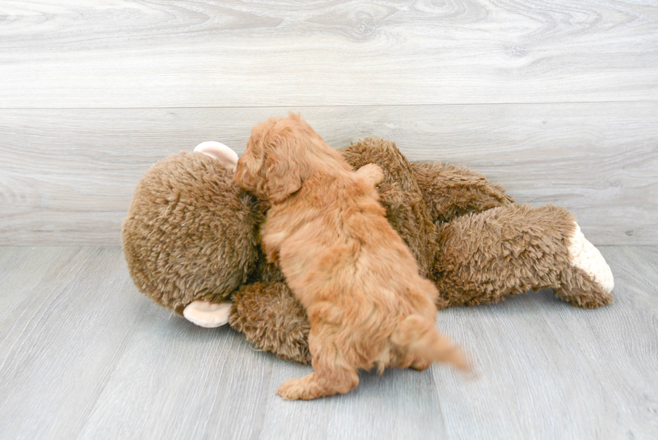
Distance from the brown plush teddy bear @ (417, 202) to the puppy @ (340, 261)? roughly 199 mm
Report the point-to-point distance between the spot at pixel (353, 271) and the spot at pixel (58, 204). roughly 548 mm
Checking: how far is the brown plush teddy bear @ (417, 202) from my camera right now? roughly 867 mm
